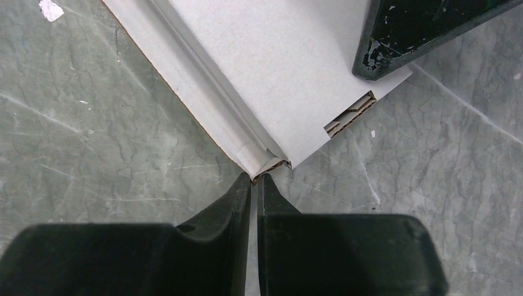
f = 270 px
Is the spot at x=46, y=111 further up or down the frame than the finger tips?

up

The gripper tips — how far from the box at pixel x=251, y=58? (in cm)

6.5 cm

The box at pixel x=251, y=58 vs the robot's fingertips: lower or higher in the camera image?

higher

